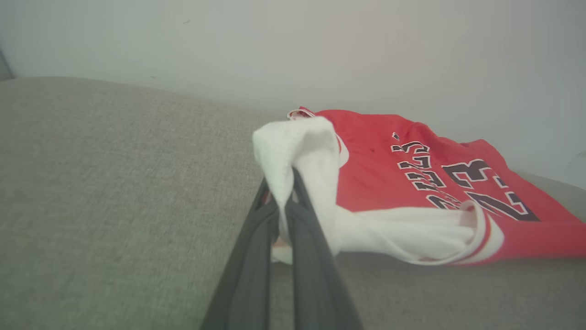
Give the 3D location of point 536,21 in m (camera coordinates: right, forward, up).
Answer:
(0.414, 0.349, 0.230)

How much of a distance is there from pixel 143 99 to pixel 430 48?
18.01 inches

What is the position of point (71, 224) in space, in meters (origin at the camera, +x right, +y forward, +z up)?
(-0.142, 0.139, -0.043)

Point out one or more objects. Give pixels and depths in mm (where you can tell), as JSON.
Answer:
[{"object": "pale wall", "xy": [293, 46], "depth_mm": 404}, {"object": "bunched white sleeve", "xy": [297, 147]}, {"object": "garment", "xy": [398, 161]}]

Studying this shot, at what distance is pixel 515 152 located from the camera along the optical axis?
0.52 meters

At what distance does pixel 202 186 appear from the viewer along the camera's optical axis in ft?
0.60

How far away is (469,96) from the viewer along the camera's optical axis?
1.443 ft

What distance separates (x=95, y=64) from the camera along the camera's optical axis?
0.46 metres

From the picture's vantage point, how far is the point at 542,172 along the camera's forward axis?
0.55m

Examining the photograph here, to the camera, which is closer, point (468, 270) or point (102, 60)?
point (468, 270)

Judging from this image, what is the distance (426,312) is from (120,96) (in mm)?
367

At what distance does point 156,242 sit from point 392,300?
0.16 metres

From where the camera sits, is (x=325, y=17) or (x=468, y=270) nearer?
(x=468, y=270)

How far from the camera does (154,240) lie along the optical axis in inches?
5.65

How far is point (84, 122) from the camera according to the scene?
0.702 feet

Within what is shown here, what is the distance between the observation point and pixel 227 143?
9.25 inches

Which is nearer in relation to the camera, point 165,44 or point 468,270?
point 468,270

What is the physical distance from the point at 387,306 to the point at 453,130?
480 millimetres
